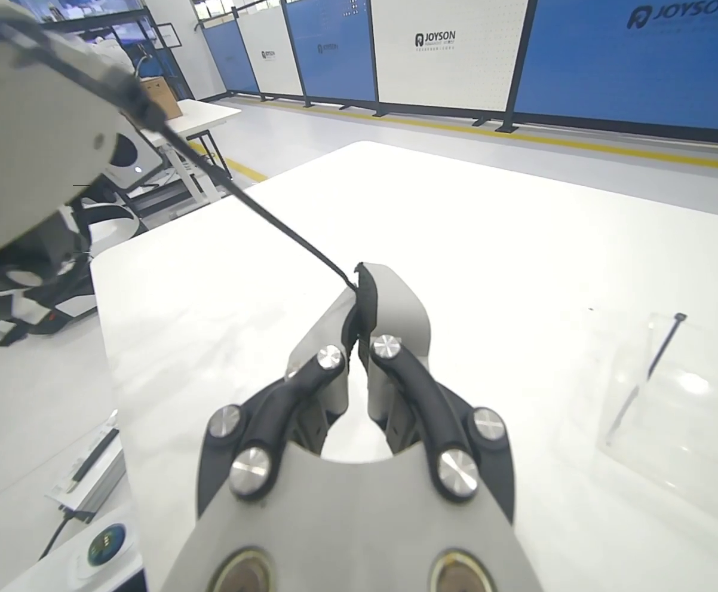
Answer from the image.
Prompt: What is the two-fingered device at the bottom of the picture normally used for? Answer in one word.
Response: Gripping

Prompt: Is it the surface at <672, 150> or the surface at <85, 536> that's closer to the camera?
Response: The surface at <85, 536>

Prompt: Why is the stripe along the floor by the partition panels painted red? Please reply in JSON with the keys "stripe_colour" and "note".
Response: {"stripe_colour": "yellow", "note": "The stripe on the floor by the panels is yellow, not red."}

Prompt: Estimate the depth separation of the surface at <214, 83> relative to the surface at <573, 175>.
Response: Around 241.6 cm

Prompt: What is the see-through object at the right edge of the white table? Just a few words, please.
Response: A clear plastic container

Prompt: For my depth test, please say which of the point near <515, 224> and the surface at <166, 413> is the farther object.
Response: The point near <515, 224>

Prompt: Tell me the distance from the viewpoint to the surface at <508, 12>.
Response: Around 162.6 cm

